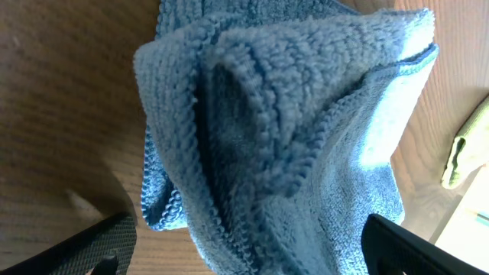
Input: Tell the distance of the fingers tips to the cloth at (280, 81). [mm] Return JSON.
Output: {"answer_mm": 65}
